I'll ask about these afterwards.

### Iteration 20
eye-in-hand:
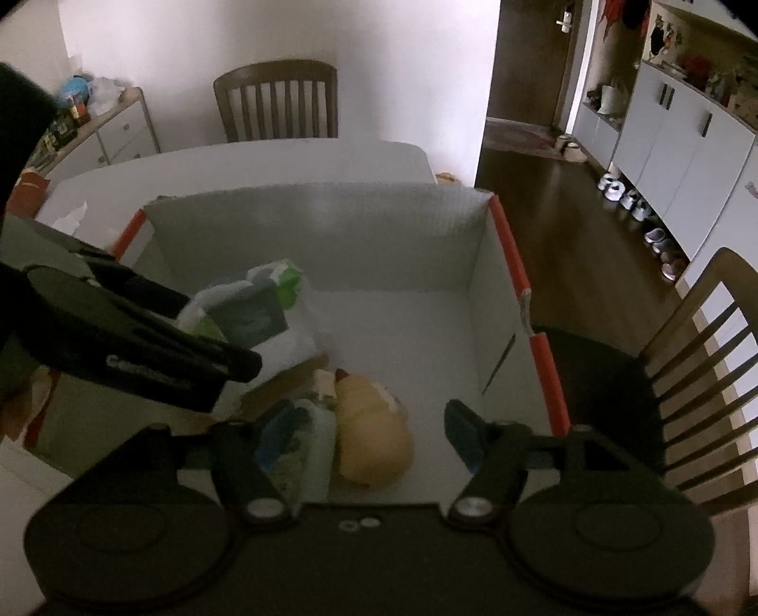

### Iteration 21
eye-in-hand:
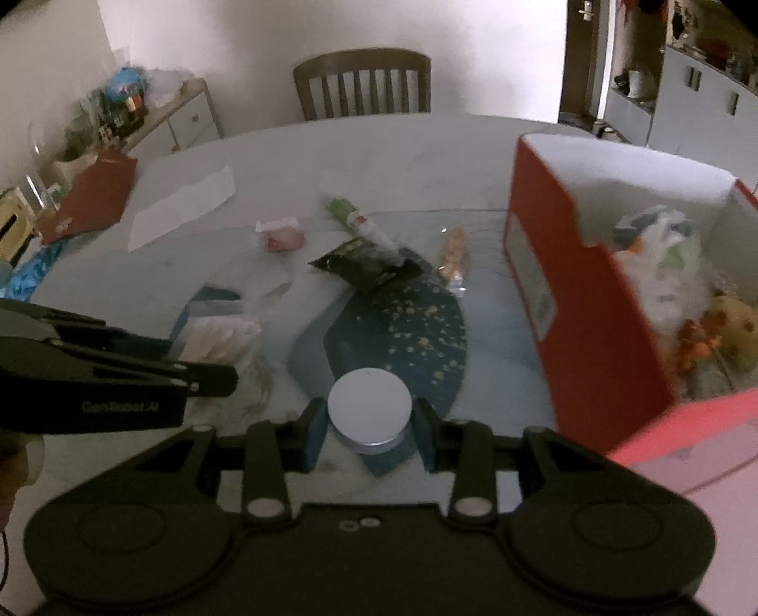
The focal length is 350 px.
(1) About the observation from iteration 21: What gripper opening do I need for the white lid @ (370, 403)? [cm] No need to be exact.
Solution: 3cm
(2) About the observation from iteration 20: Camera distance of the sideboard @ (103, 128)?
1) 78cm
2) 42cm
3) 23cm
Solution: 1) 78cm
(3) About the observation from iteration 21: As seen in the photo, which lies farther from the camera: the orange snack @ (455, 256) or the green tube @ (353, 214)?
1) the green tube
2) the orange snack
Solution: 1) the green tube
